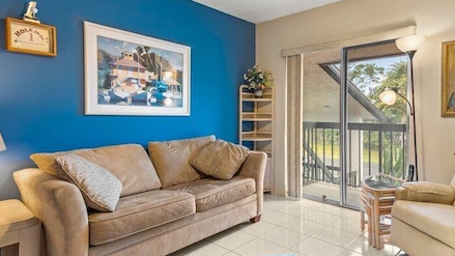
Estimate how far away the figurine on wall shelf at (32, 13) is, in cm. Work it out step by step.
Edges: (31, 0), (31, 22)
Real size ≈ 16.8 cm
Size in the image = 22 − 0 = 22 px
Focal length ≈ 290 px
Distance = focal length × real size ÷ size in the image = 290 × 16.8 ÷ 22 = 221.5 cm
